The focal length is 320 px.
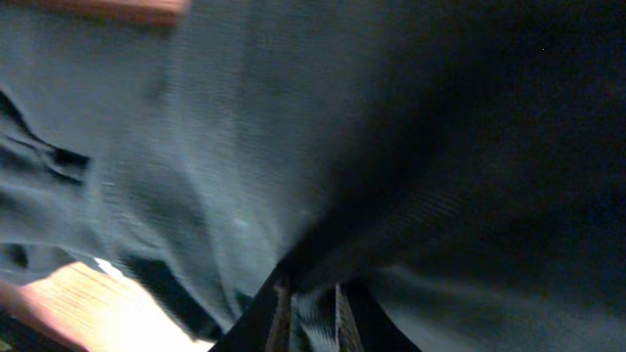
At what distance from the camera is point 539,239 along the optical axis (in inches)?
3.80

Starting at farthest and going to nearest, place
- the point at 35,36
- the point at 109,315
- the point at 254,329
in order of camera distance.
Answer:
1. the point at 109,315
2. the point at 35,36
3. the point at 254,329

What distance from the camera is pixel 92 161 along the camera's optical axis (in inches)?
5.34

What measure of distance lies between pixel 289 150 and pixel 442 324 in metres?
0.09

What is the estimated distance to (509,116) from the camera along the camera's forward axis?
8.8 centimetres

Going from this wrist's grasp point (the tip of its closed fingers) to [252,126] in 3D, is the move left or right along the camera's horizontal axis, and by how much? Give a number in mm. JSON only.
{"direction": "left", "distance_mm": 18}

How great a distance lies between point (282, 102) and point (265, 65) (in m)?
0.01

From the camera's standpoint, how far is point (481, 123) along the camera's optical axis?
0.297 feet

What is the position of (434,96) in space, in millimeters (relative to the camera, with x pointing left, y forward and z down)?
(-35, 90, -22)

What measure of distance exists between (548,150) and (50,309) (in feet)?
1.24

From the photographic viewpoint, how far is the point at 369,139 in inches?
3.79

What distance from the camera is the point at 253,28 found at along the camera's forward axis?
0.09m

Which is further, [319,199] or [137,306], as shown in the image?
[137,306]

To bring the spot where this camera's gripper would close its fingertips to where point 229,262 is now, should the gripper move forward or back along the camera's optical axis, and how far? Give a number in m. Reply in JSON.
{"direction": "forward", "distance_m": 0.039}

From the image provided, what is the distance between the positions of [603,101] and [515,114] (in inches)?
0.74

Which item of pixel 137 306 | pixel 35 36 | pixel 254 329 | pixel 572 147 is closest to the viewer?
pixel 254 329

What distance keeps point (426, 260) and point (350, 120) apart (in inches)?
2.11

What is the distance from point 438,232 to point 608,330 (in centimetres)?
6.1

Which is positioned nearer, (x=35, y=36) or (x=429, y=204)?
(x=429, y=204)

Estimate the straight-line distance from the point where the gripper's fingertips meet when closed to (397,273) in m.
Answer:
0.03

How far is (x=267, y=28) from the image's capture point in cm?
9.2

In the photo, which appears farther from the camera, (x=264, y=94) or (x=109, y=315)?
(x=109, y=315)

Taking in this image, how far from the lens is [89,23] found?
118 mm

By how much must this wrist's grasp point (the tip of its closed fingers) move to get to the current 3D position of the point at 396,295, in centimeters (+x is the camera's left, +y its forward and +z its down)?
(-3.2, 2.0, 0.9)

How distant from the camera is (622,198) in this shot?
86 mm

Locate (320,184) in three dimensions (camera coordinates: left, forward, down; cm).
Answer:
(-0.3, 10.2, 0.3)

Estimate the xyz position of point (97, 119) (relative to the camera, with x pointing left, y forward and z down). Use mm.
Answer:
(86, 127, -22)
